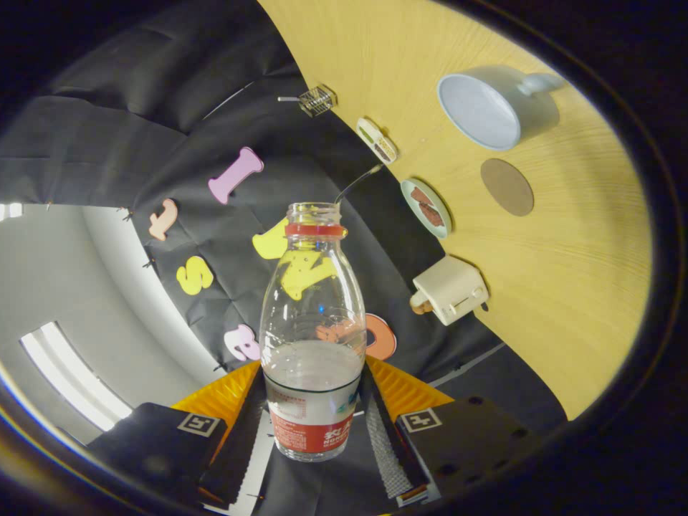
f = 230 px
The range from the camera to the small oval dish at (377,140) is 0.526 m.
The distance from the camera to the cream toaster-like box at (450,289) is 0.539 m.
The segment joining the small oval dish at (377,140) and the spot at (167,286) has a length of 1.414 m.
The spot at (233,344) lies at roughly 1.109 m from the camera.
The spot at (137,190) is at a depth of 0.971 m.
